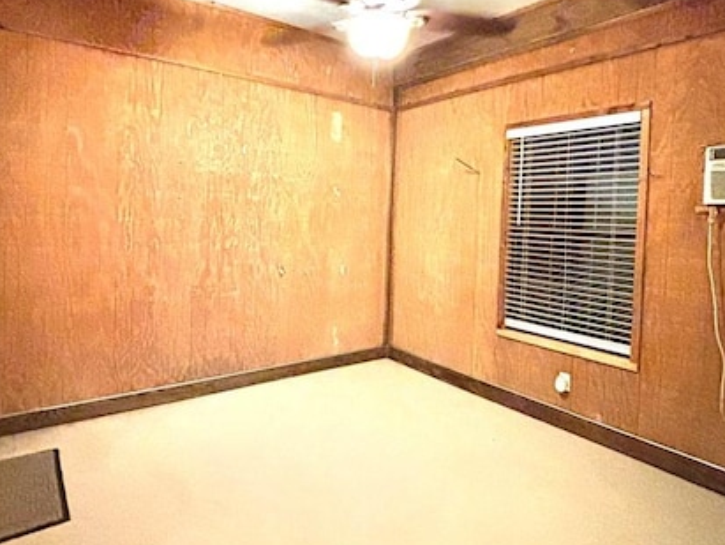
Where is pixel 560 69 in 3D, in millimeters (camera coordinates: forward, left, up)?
(3028, -1205, 1251)

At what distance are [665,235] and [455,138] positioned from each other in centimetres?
162

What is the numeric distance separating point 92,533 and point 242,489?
0.62m

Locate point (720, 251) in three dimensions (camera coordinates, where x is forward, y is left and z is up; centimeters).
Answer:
(243, -169, 11)

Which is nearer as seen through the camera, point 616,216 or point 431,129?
point 616,216

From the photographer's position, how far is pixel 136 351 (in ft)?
10.5

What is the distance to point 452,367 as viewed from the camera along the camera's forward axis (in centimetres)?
390

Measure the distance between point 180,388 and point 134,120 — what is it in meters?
1.75

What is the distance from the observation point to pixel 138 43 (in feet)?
9.61

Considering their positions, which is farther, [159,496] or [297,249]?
[297,249]

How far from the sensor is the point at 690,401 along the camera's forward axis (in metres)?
2.60

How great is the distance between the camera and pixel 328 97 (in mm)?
3825

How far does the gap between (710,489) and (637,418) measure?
42 cm

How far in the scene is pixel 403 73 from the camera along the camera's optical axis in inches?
160

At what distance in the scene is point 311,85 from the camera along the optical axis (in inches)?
146

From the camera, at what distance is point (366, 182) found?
13.6ft

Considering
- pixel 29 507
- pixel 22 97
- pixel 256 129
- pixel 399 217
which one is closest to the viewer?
pixel 29 507

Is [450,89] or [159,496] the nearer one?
[159,496]

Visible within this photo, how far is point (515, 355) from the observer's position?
344 centimetres

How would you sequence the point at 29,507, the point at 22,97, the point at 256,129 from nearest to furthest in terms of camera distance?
the point at 29,507 < the point at 22,97 < the point at 256,129

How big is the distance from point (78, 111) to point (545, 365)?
126 inches

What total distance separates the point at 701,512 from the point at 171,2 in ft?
12.8

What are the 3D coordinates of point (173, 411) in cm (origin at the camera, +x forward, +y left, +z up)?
(325, 120, -87)
